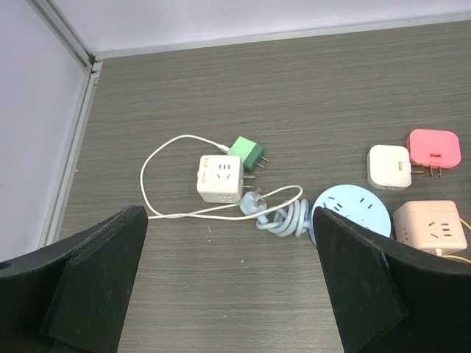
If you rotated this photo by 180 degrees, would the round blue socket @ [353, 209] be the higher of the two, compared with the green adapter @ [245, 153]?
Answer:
yes
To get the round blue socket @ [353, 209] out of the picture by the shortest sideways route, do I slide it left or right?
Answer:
right
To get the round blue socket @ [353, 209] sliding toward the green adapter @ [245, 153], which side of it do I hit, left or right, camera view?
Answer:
right
